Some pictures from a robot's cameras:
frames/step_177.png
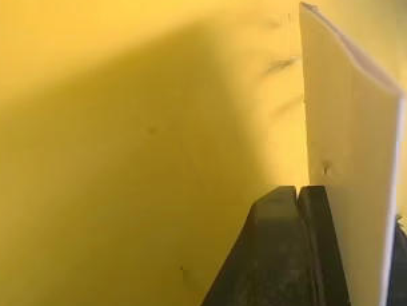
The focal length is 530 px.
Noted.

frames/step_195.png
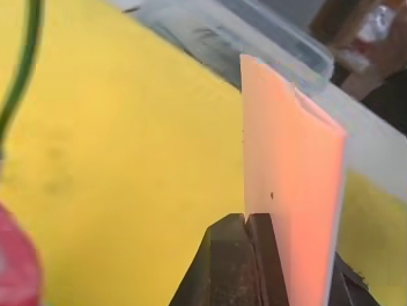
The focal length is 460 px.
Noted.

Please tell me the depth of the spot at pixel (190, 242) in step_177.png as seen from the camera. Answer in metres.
0.10 metres
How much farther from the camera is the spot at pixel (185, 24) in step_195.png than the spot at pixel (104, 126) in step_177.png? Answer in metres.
0.39 metres
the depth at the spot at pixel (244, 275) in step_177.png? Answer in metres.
0.07 metres
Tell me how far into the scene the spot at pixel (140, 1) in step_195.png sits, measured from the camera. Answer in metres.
0.53 metres
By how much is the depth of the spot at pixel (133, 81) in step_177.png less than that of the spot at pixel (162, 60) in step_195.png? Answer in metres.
0.33 metres
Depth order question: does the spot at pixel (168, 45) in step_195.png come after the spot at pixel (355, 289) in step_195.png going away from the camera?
yes
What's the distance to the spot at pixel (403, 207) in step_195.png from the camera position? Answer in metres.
0.43 metres
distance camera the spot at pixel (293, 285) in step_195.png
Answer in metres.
0.06 metres
